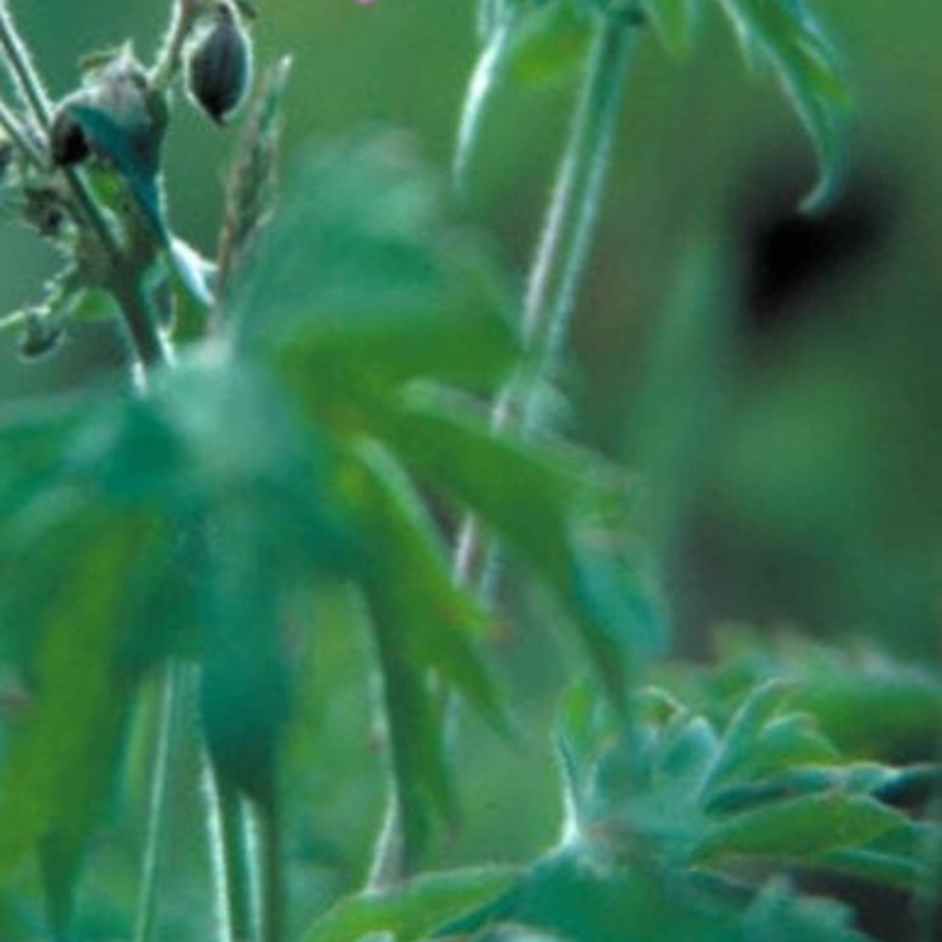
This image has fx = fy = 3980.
For this image, determine the depth of the dark seed pod at pixel (220, 64). (in m) Number only.
Answer:
0.338
What's the straight distance from the hairy stem at pixel (544, 322) over to the dark seed pod at pixel (220, 64), in m? Number only.
Answer:
0.064
